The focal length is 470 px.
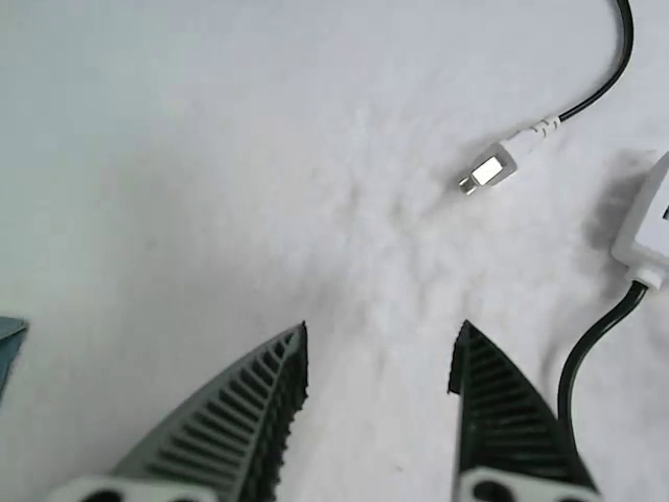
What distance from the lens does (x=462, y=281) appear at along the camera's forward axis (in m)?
0.172

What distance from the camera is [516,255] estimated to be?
0.173 m

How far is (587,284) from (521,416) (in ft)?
0.315

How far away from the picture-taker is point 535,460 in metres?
0.081

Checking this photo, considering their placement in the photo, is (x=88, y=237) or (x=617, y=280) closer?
(x=617, y=280)

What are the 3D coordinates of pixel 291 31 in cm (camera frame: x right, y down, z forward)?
(-1.5, -9.4, 21.1)

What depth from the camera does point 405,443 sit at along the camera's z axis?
0.519 feet

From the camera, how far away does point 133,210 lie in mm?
193

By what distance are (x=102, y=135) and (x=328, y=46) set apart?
10.4 cm

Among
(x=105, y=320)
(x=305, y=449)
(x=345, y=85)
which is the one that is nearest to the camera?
(x=305, y=449)

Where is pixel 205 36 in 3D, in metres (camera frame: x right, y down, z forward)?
(-0.053, -0.094, 0.214)

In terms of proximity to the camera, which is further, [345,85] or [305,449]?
[345,85]

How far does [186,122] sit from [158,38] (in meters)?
0.047

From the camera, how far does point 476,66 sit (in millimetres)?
197

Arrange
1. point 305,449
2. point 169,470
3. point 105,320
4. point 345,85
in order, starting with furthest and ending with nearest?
point 345,85, point 105,320, point 305,449, point 169,470

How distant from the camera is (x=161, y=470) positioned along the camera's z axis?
80 millimetres

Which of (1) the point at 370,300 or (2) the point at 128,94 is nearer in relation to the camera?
(1) the point at 370,300

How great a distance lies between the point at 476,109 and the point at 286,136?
0.077 m

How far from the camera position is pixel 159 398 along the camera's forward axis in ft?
0.559

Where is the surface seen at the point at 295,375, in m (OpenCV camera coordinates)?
(-0.007, 0.031, 0.112)

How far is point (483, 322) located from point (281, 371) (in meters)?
0.090

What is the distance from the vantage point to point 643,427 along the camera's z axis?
0.502 feet

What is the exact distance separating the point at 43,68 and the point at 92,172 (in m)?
0.061
